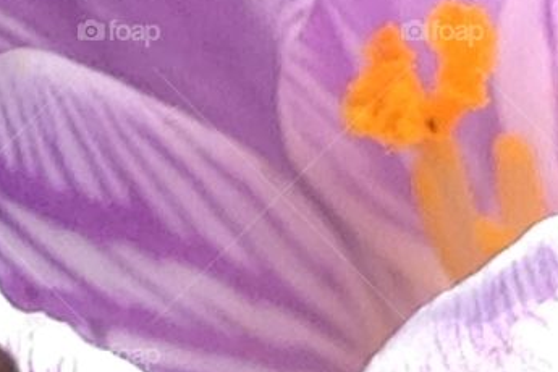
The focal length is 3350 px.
Determine the physical width of the yellow-orange pollen at <432, 135>. about 10 millimeters
